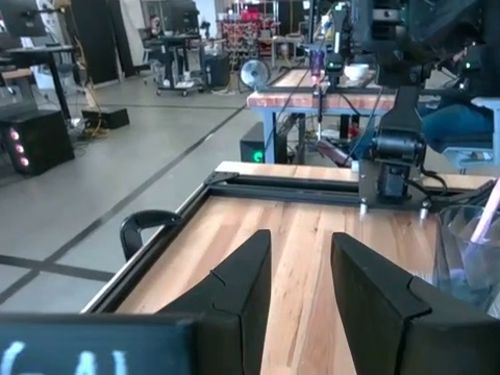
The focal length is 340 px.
**Quick sanity check: is the thin pink utensil at (499, 193) closer than 10 centimeters to the end effector tips? Yes or no?**
no

